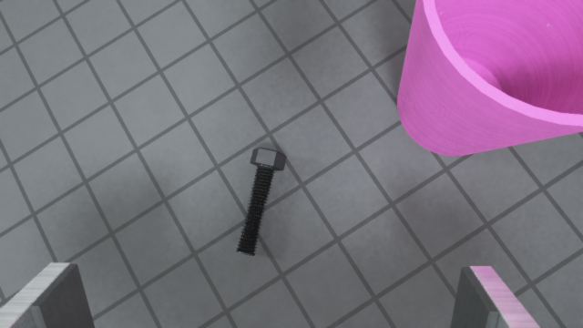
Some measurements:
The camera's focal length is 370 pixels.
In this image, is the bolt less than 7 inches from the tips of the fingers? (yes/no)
yes
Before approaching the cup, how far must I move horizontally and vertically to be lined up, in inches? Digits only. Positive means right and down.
[4.2, -2.0]
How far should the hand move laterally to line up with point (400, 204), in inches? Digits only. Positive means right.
2.3
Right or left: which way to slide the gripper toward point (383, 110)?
right
